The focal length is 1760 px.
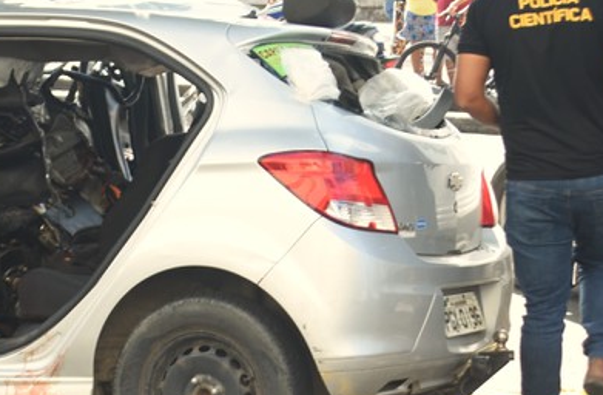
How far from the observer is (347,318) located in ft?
18.3

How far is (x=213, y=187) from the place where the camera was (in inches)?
225

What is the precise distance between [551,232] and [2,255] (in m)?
2.09

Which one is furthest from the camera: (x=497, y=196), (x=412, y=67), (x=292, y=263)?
(x=412, y=67)

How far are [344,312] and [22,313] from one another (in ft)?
4.57

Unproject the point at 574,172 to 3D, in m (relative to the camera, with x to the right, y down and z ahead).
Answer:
(0.95, -0.09, 6.08)

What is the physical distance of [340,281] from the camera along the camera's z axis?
5.57 meters

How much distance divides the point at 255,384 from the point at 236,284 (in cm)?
33

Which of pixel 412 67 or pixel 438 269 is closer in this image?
pixel 438 269

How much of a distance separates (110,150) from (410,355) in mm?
2169

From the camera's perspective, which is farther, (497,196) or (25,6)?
(497,196)

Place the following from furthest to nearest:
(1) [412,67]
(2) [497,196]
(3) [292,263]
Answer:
(1) [412,67], (2) [497,196], (3) [292,263]

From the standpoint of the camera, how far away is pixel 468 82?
20.5 ft

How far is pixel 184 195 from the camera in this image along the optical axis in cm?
574

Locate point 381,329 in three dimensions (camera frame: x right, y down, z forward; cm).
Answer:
(26, 42, 562)

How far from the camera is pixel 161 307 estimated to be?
5.82 meters

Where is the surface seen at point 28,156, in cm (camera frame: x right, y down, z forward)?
(-107, -16, 692)

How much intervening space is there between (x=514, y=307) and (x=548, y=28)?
13.8 ft

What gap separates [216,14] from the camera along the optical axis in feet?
20.3

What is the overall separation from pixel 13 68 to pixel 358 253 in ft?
5.92

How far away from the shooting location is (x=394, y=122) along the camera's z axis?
613 centimetres

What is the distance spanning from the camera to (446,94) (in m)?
6.54
